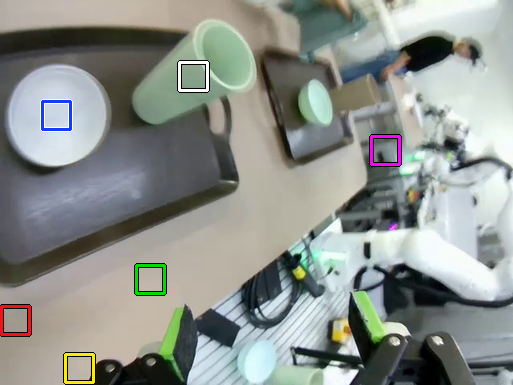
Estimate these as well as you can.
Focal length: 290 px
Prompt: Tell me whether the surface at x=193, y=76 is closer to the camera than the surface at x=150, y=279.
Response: Yes

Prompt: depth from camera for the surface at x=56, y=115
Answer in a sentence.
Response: The surface at x=56, y=115 appears at a camera distance of 10.9 inches.

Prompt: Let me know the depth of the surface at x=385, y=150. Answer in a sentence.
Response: The depth of the surface at x=385, y=150 is 89.5 inches.

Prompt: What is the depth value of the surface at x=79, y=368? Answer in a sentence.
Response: The picture puts the surface at x=79, y=368 at a depth of 11.0 inches.

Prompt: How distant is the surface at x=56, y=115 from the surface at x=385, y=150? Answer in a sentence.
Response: A straight line from the surface at x=385, y=150 to the surface at x=56, y=115 would be 95.9 inches long.

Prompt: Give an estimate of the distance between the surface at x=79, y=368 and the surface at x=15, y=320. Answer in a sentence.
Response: The surface at x=79, y=368 and the surface at x=15, y=320 sit about 4.2 inches from each other.

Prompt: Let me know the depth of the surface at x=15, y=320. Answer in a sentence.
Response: By my estimate, the surface at x=15, y=320 is 8.9 inches from the camera.

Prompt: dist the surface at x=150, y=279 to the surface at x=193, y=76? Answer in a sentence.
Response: From the surface at x=150, y=279 to the surface at x=193, y=76 it is 11.2 inches.

